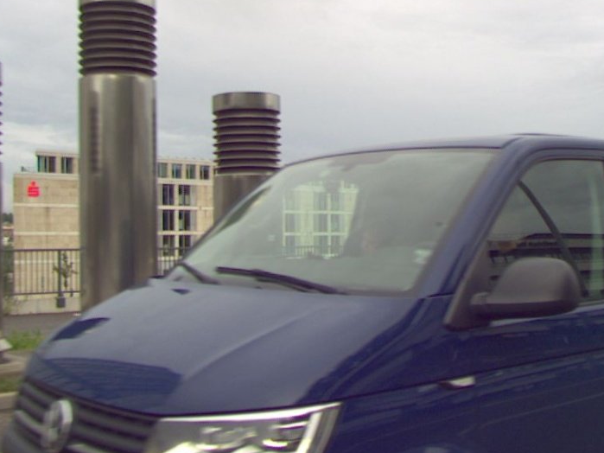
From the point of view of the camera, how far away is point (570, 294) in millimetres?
3231

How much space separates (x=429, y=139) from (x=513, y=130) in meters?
0.37

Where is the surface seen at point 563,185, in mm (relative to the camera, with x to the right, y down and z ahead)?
(1174, -178, 3799)

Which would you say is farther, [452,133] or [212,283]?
[452,133]

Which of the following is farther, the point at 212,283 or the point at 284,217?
the point at 284,217

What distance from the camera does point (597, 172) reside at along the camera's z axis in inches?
147

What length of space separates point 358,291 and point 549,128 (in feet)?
4.34

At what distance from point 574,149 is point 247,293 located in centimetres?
144

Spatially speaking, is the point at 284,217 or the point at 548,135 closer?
the point at 548,135

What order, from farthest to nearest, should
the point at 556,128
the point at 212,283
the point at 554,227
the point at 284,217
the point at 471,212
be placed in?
1. the point at 284,217
2. the point at 554,227
3. the point at 556,128
4. the point at 212,283
5. the point at 471,212

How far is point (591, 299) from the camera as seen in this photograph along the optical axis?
3.23 metres

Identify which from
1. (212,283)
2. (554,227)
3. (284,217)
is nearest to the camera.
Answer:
(212,283)

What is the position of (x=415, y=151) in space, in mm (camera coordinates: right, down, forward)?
(483, -305, 3599)

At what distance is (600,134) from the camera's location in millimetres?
3873

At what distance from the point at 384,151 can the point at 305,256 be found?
0.56 m

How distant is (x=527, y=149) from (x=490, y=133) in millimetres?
332

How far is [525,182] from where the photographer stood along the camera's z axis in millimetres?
3174

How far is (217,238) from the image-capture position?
164 inches

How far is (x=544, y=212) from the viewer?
390 cm

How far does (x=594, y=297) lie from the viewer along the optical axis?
3.37 meters

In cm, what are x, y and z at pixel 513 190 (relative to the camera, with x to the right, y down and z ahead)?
(78, -13, 312)

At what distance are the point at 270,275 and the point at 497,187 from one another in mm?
904

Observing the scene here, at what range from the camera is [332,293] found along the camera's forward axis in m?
2.92
